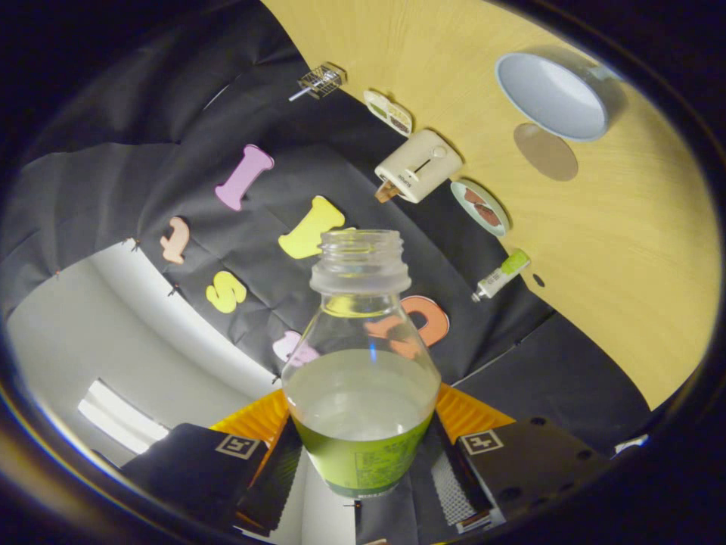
Operator: Can you tell if pixel (547, 344) is more than 30 cm away from the camera?
Robot: yes
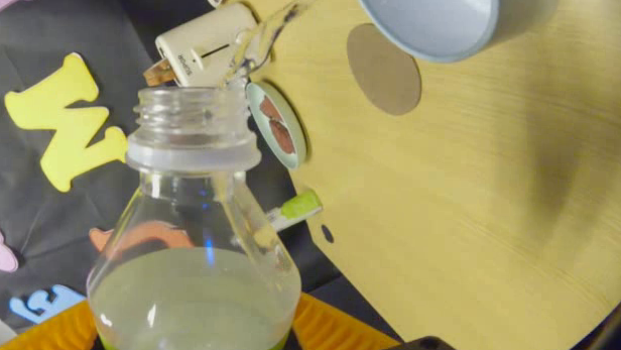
Operator: Can you tell if pixel (334, 192) is more than 30 cm away from the camera?
Robot: yes
